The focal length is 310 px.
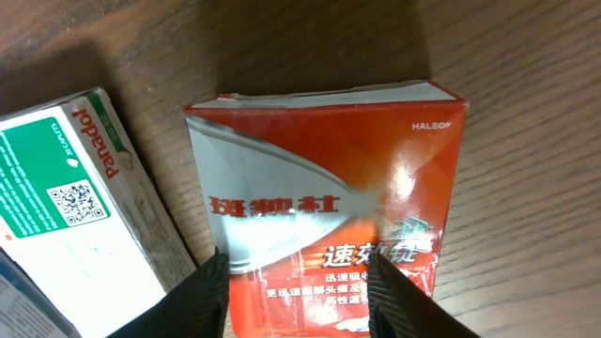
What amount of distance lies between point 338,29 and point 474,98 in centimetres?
5.0

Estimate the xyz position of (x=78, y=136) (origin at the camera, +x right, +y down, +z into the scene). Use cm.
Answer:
(-6.2, -0.9, 8.5)

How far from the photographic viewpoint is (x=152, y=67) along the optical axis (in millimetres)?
99

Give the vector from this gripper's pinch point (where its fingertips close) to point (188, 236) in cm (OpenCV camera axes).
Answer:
(-4.7, -0.6, 3.5)

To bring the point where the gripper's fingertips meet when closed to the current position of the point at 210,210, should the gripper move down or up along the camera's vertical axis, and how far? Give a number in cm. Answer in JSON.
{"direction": "up", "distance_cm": 2.3}

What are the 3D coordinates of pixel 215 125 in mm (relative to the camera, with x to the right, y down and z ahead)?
(-20, -10, 74)

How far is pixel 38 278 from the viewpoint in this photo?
4.17 inches

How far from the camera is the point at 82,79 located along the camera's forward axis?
10.2 centimetres

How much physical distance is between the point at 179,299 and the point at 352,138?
5.5 centimetres

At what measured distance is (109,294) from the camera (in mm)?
109

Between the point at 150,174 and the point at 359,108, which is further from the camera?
the point at 150,174

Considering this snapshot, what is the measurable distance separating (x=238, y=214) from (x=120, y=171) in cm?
4.6

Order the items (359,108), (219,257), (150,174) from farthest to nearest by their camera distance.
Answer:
1. (150,174)
2. (219,257)
3. (359,108)

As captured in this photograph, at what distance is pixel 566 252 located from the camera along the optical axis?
12.5cm

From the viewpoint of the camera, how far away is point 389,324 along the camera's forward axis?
0.079 meters

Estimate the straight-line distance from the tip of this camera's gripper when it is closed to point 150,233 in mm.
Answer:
55

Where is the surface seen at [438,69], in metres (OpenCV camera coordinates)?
(0.044, -0.031, 0.095)

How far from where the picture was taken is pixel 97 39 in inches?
3.77

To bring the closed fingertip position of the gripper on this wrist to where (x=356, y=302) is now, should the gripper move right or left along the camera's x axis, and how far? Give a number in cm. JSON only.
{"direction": "right", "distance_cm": 1.9}

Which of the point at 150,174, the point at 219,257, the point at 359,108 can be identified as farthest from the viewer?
the point at 150,174

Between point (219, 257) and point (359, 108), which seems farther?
point (219, 257)

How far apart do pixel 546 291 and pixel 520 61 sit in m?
0.107

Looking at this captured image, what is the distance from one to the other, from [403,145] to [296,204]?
0.031 metres

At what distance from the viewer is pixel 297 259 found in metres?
0.089

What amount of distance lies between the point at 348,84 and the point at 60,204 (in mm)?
97

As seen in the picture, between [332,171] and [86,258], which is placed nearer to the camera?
[332,171]

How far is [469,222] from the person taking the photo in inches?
4.76
